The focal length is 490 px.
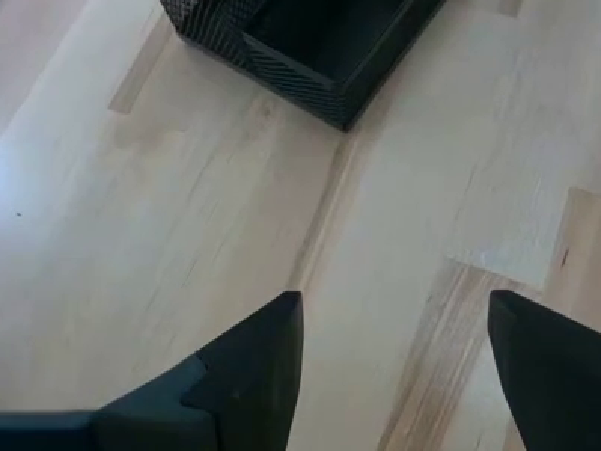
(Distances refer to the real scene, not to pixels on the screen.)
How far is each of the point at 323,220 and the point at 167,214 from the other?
0.232 ft

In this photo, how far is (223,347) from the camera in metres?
0.078

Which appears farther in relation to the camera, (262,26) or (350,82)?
(262,26)

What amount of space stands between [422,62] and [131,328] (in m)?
0.179

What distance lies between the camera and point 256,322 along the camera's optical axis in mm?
89

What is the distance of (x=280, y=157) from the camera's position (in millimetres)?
228

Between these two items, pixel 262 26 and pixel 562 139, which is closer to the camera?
pixel 562 139

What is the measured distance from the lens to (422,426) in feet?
0.597

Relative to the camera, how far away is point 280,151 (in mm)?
228

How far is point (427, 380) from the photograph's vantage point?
18.7cm

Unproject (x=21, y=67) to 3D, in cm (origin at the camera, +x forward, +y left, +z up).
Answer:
(26.8, 14.3, 8.2)

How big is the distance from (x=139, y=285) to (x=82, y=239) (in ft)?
0.121

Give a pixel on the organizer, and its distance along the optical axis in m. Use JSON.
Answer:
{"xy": [303, 18], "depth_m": 0.244}

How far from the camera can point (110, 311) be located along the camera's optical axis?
0.218m

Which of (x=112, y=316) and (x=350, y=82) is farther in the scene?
(x=112, y=316)

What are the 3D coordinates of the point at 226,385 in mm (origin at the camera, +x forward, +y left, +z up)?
(66, 10, -21)

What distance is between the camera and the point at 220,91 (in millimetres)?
244

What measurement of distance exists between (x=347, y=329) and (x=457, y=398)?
0.166ft
